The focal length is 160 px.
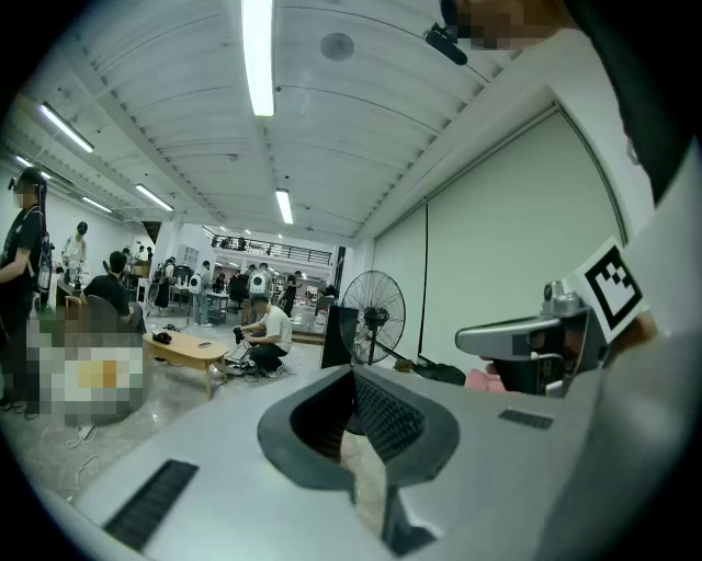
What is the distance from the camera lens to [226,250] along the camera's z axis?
4.963 meters

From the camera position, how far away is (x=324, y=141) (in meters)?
1.623

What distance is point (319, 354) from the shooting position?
3189 millimetres

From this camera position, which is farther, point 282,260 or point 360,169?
point 282,260

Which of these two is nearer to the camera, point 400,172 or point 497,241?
point 497,241

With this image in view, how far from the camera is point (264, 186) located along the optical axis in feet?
8.523

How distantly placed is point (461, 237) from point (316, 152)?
202.3 cm

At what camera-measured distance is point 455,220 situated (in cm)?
151.5

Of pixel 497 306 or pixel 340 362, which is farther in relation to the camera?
pixel 340 362

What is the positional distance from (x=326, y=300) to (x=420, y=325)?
3.343m

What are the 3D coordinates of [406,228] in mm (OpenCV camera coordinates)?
(902, -898, 2504)

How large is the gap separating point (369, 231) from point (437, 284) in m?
2.228

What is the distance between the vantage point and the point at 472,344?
14.7 centimetres

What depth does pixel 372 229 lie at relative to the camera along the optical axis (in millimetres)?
3369

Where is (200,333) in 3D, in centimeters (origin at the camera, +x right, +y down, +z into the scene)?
(-315.8, 104.3, 271.5)

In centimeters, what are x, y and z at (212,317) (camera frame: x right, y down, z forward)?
(-364.6, 87.2, 361.0)

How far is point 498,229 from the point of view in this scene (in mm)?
1024

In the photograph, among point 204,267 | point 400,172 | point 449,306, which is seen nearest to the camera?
point 449,306

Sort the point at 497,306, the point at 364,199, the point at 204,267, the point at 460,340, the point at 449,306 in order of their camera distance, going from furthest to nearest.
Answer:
1. the point at 204,267
2. the point at 364,199
3. the point at 449,306
4. the point at 497,306
5. the point at 460,340

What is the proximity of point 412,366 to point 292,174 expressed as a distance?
3.262 m

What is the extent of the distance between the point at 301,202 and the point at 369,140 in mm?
1962

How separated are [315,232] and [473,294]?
414.0 cm

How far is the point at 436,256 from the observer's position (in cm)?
178.7
